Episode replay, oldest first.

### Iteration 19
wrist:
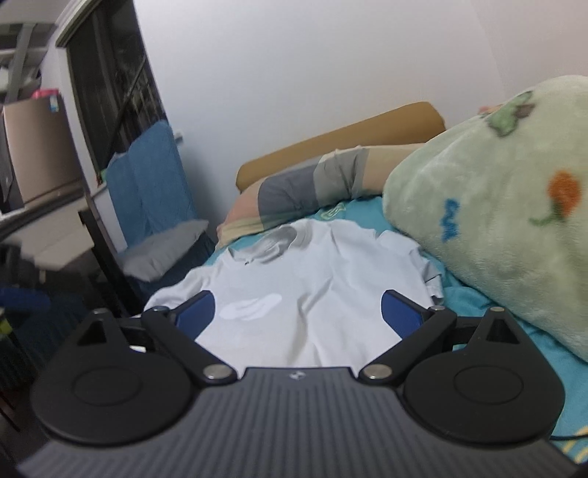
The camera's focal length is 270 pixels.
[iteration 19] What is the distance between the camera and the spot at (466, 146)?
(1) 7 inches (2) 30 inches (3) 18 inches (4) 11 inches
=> 4

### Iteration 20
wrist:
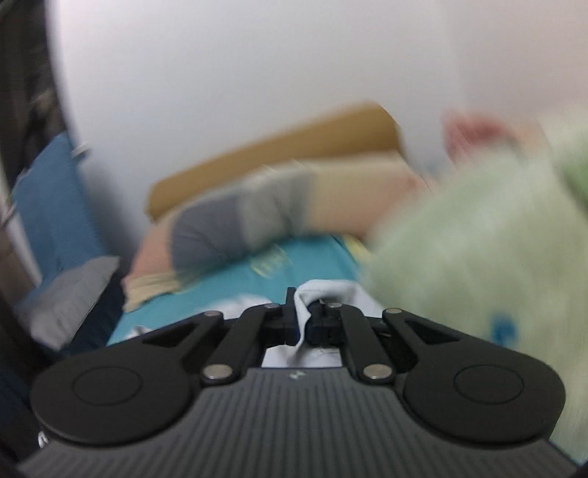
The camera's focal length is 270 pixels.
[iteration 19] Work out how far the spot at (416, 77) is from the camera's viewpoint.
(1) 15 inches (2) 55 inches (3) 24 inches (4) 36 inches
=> 4
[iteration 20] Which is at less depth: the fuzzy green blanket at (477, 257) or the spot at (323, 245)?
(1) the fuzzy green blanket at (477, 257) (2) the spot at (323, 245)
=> 1
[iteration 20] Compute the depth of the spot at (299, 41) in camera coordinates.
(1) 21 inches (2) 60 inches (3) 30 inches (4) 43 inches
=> 3
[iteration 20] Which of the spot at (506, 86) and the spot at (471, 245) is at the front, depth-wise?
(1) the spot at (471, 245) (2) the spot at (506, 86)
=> 1
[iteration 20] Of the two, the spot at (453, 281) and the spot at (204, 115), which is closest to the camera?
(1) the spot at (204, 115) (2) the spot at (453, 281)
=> 2
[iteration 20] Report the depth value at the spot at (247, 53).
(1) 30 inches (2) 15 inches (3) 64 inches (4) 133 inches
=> 1
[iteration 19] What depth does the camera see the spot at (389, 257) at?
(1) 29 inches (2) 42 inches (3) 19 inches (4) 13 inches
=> 4
